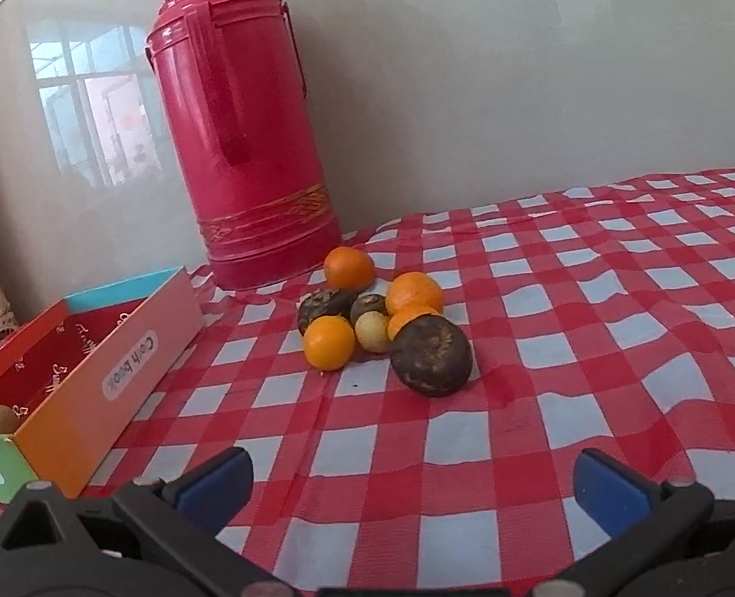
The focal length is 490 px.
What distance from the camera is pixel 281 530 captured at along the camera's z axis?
0.190 meters

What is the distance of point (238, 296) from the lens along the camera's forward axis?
47.4cm

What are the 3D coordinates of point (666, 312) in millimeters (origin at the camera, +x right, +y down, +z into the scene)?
(174, 6, 250)

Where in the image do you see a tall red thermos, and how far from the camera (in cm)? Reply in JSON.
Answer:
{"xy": [245, 118], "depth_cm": 42.7}

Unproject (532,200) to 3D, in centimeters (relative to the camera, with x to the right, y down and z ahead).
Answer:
(18.6, -11.4, 53.5)

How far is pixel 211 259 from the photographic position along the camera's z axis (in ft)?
1.648

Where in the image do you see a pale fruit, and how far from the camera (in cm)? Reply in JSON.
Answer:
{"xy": [372, 331], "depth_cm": 29.7}

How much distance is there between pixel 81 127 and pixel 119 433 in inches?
20.12

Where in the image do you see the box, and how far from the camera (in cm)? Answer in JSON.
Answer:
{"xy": [95, 390], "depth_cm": 27.5}

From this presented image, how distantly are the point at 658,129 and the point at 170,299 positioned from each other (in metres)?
0.580

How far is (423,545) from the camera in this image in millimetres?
166

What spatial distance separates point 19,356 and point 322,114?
0.423m

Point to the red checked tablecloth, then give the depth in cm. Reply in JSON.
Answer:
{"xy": [693, 317], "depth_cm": 23.4}

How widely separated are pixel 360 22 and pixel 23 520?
57.8 centimetres

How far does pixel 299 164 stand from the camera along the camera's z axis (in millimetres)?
473

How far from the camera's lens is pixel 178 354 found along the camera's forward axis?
0.379 m

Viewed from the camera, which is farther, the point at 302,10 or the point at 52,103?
the point at 52,103

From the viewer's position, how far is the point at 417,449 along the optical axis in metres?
0.218

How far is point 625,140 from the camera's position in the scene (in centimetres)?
52.9

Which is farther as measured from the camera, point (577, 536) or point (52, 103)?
point (52, 103)

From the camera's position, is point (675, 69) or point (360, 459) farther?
point (675, 69)
